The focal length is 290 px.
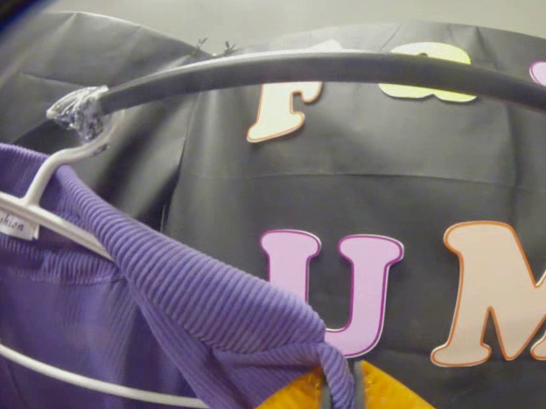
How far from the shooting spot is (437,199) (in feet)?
1.407

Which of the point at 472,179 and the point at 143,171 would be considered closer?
the point at 472,179

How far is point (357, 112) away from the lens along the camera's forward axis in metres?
0.579

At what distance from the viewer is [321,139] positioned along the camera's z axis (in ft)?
1.972

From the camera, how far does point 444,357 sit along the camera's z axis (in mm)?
362

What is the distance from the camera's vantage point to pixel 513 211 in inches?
13.69

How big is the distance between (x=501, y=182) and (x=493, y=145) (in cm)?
9.0

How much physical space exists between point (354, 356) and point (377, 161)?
0.452m

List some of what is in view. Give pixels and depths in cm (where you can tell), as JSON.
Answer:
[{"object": "white plastic hanger", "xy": [42, 364]}, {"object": "purple ribbed knit garment", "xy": [199, 303], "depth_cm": 12.7}]

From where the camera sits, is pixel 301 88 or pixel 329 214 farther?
pixel 301 88

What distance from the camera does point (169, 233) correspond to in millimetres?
733

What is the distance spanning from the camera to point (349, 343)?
18.28 inches

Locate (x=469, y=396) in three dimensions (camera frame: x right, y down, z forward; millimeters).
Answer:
(354, 410, 301)

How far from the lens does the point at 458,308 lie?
36.5 cm

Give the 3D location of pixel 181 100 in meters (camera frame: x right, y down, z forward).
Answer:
(-0.319, -0.393, 0.833)

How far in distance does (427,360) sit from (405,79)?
53.5 cm

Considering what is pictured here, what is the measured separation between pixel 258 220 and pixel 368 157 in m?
0.284

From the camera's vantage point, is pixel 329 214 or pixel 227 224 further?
pixel 227 224
